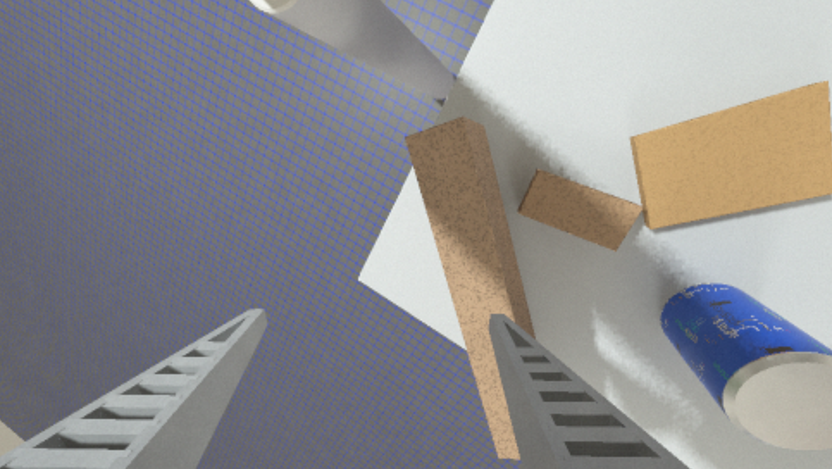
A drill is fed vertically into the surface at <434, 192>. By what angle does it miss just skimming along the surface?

Approximately 90 deg

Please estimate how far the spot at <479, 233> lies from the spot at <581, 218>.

Approximately 5.5 inches

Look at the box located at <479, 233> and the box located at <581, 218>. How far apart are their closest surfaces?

Approximately 0.5 inches

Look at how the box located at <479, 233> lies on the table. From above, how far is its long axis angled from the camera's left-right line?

Approximately 73 deg

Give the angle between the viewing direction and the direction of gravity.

Approximately 24 deg

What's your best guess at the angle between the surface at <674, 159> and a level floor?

Approximately 0 deg

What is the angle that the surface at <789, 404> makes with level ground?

Approximately 0 deg

